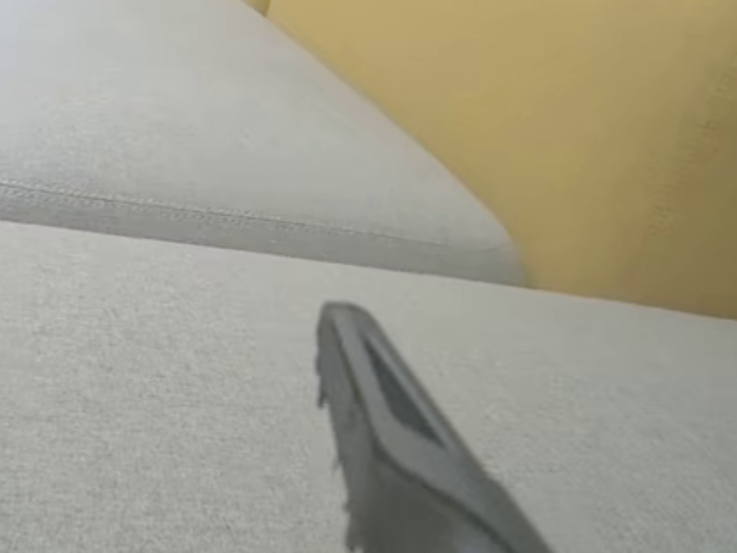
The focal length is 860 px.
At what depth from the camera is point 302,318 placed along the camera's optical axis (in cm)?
45.7

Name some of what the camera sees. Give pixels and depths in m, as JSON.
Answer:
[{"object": "long sofa", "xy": [601, 44], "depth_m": 0.851}]

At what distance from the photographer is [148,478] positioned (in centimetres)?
30.6

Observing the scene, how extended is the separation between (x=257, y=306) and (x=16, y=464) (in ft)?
0.62

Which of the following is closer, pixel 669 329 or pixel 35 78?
pixel 669 329

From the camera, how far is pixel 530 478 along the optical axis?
15.23 inches

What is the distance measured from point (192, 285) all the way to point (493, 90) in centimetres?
59.8

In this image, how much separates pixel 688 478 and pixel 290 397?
186 millimetres

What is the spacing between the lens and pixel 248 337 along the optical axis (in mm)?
418

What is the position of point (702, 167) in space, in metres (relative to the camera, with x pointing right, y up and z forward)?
(0.263, 0.089, 0.781)

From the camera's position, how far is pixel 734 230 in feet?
2.65

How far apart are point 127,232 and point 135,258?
0.612 ft

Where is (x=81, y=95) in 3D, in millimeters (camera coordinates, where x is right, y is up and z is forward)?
(-254, 164, 739)

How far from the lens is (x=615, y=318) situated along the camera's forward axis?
0.61 m

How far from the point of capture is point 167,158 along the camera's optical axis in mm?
695

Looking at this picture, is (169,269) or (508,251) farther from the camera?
(508,251)

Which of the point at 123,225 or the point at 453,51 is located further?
the point at 453,51

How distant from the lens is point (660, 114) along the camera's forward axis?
786mm
